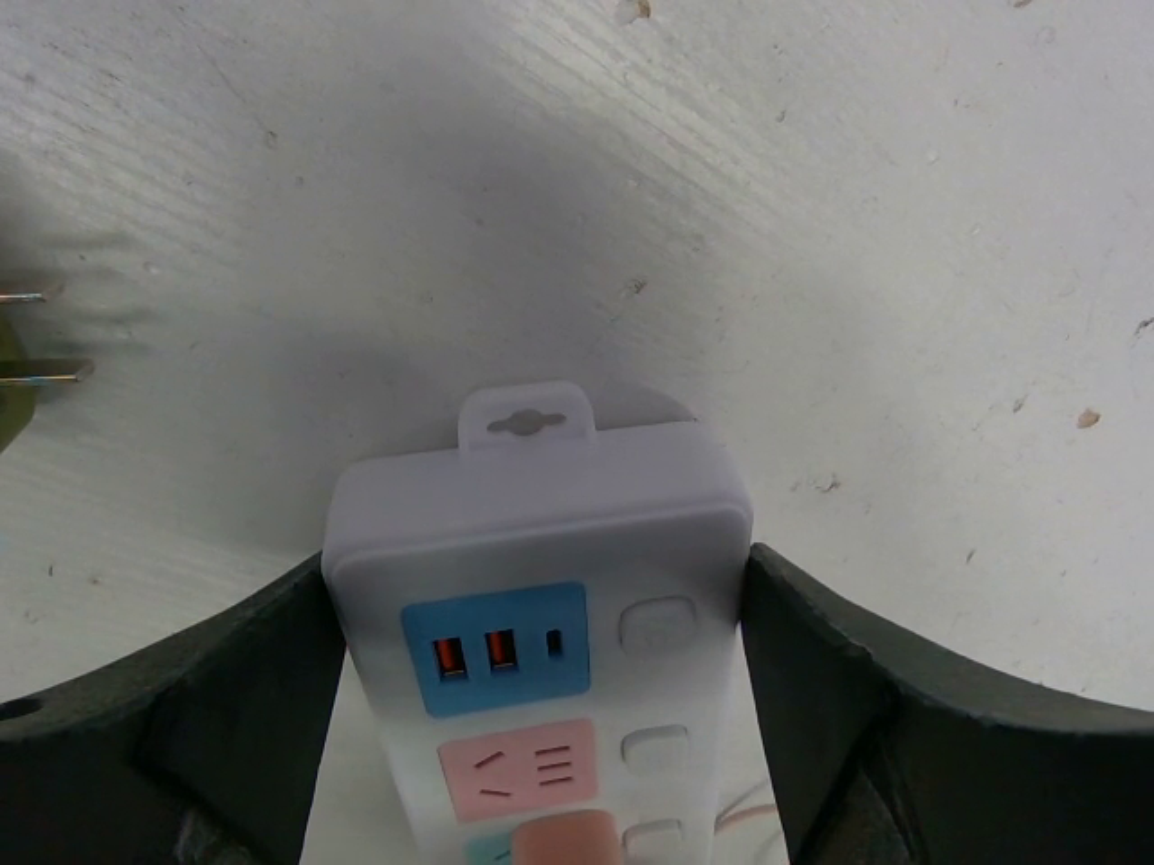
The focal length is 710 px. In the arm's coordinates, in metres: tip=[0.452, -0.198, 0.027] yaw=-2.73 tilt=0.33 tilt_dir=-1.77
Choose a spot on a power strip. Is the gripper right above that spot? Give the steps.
Power strip: pixel (534, 581)
Spot straight below the gripper: (549, 554)
Offset right in the image ≈ -0.005 m
Offset up in the image ≈ 0.013 m (as if seen from straight overhead; perspective puts the point's pixel below the landing spot)
Image right, in the arm's axes = (cos(yaw), sin(yaw)) = (cos(-2.73), sin(-2.73)) = (-0.916, -0.400)
Image up, in the arm's axes = (-sin(yaw), cos(yaw)) = (0.400, -0.916)
Move = offset right × image right + offset up × image up = -0.005 × (-0.916, -0.400) + 0.013 × (0.400, -0.916) = (0.010, -0.010) m
Target = tip + move = (0.452, -0.198) + (0.010, -0.010) = (0.462, -0.208) m
Length of the move = √(0.010² + (-0.010)²) = 0.014 m
Lined up (within 0.02 m)? 0.014 < 0.02, so yes
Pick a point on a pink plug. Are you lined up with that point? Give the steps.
Pink plug: pixel (583, 837)
Spot straight below the gripper: (549, 554)
Offset right in the image ≈ 0.003 m
Offset up in the image ≈ -0.067 m
Image right, in the arm's axes = (cos(yaw), sin(yaw)) = (cos(-2.73), sin(-2.73)) = (-0.916, -0.400)
Image up, in the arm's axes = (-sin(yaw), cos(yaw)) = (0.400, -0.916)
Move = offset right × image right + offset up × image up = 0.003 × (-0.916, -0.400) + (-0.067) × (0.400, -0.916) = (-0.030, 0.060) m
Target = tip + move = (0.452, -0.198) + (-0.030, 0.060) = (0.422, -0.138) m
Length of the move = √((-0.030)² + 0.060²) = 0.067 m
Lined up (within 0.02 m)? 0.067 ≥ 0.02, so no
